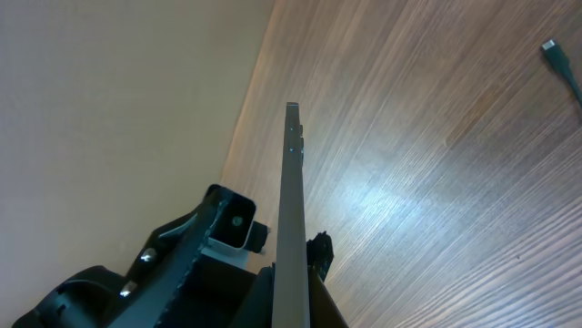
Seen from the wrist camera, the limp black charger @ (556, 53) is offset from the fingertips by 26.8 centimetres right.
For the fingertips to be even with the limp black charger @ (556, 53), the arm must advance 24.3 centimetres.
